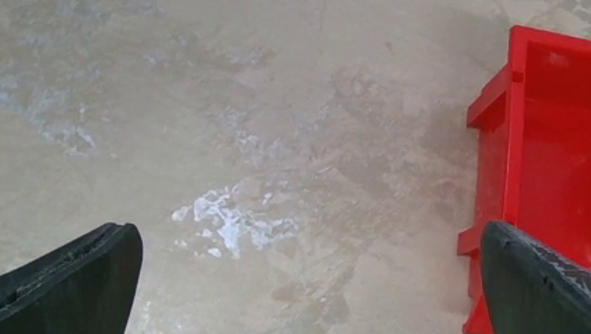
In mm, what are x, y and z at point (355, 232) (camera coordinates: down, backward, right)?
(42, -389, 39)

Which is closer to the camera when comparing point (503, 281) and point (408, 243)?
point (503, 281)

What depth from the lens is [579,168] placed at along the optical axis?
41.0 cm

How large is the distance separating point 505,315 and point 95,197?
308 mm

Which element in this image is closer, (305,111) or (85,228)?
(85,228)

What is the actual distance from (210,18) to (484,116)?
0.20 meters

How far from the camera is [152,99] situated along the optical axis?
40.3cm

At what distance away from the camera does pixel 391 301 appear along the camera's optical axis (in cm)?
38.0

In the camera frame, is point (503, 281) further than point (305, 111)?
No

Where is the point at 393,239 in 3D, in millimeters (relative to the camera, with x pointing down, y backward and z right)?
(47, -390, 64)

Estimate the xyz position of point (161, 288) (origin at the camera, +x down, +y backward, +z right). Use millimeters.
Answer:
(73, -373, -80)

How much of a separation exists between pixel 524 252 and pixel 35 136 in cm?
34.8

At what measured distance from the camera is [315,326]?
0.37 m

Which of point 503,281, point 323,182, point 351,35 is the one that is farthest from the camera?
point 351,35

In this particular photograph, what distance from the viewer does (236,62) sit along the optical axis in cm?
41.4

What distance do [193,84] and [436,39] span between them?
17.7cm

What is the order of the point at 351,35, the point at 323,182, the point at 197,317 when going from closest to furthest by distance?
the point at 197,317 < the point at 323,182 < the point at 351,35

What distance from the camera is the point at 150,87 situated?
405mm

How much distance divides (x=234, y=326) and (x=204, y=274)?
1.41 inches

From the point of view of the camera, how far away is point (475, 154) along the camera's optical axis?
408 millimetres

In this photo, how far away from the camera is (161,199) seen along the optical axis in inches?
15.24

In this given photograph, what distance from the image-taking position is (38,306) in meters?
0.10

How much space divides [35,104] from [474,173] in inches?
11.53
